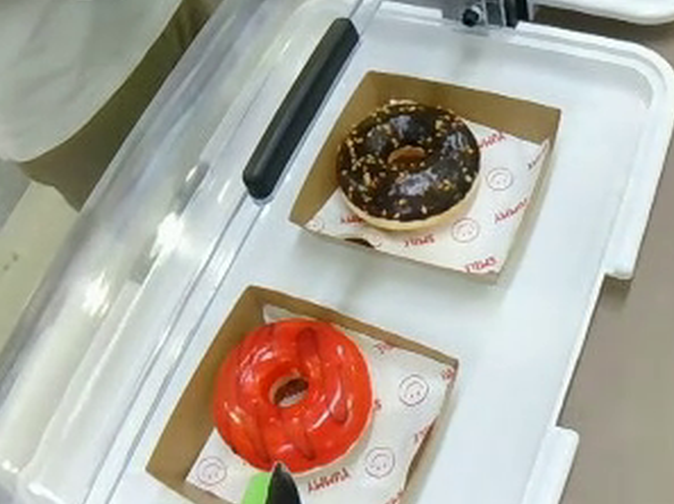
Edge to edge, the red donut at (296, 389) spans 9.1 cm.
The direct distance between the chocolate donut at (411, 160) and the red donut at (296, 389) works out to 16.5 cm.
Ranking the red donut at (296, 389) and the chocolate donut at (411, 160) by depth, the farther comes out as the chocolate donut.
